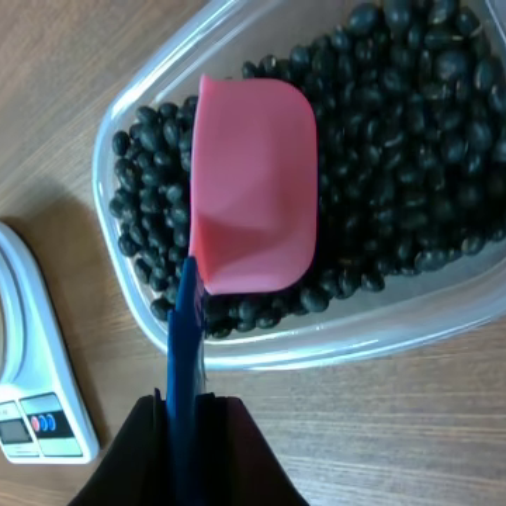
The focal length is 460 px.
Operator: If I flick the bowl seen at <430, 307> sideways toward whichever left-or-right border of the image is closest, does it go left or right? Format: JSON
Robot: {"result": "right"}
Operator: Which way should the white scale seen at <34, 406> slide to reach the nearer side edge of the photo, left or right? Format: JSON
Robot: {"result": "left"}
